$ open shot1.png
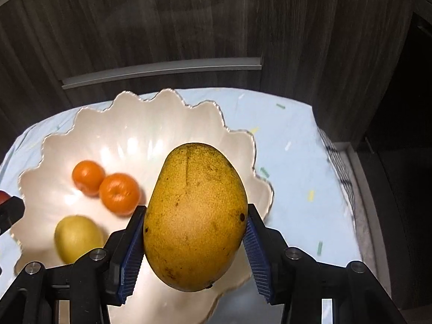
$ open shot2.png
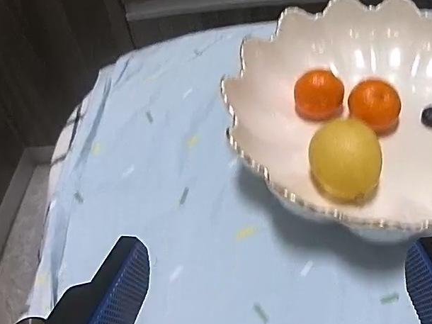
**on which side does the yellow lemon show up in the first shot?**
Left

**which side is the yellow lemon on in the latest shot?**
Right

